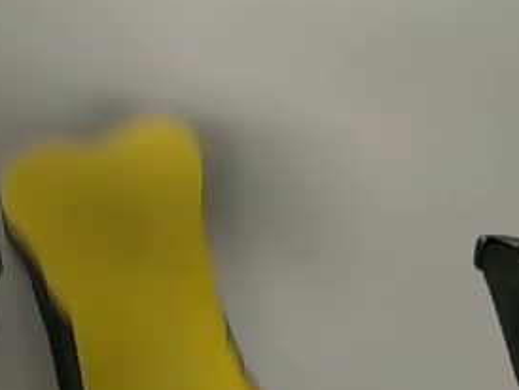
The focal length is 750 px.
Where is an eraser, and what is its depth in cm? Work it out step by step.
Position in the image: (141, 324)
Edges: (54, 351), (220, 305)
Apparent span = sqrt((220 - 54)**2 + (351 - 305)**2) = 172 px
True span ~ 3.4 cm
Depth = focal length * true span / apparent span = 750 * 3.4 / 172 = 14.8 cm
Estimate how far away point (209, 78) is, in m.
0.161
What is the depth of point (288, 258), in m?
0.156
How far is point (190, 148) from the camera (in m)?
0.153
